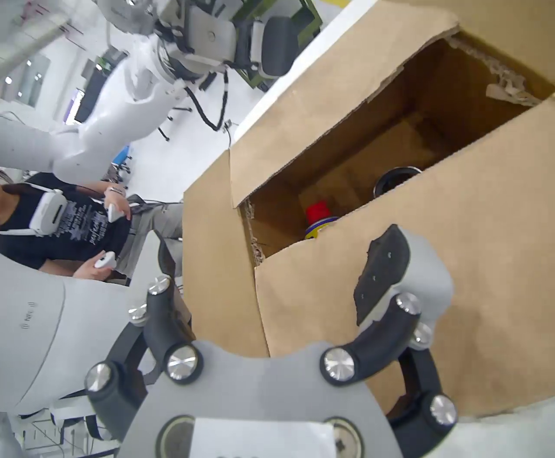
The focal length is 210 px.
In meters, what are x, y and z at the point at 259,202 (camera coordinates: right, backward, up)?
(-0.012, -0.266, 0.026)

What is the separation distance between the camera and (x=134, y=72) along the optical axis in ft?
0.950

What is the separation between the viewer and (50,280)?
0.325m

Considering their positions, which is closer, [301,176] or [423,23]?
[423,23]

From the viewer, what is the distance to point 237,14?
4.402 feet

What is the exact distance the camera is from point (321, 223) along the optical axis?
273 mm

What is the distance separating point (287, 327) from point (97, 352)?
1.117 feet

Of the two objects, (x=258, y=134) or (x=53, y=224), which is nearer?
(x=258, y=134)

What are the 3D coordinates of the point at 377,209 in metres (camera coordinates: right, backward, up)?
(0.072, -0.136, 0.009)

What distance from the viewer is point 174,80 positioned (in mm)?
268

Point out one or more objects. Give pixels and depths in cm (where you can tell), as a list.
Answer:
- cardboard box (329,131)
- red cap (318,211): 29.2 cm

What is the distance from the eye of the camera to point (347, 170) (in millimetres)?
332

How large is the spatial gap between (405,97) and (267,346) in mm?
338

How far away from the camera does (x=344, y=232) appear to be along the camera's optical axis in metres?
0.148

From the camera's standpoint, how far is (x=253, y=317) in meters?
0.184

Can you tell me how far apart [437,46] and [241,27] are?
7.65 inches

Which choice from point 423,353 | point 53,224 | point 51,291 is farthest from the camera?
point 53,224

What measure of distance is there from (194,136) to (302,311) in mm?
2794
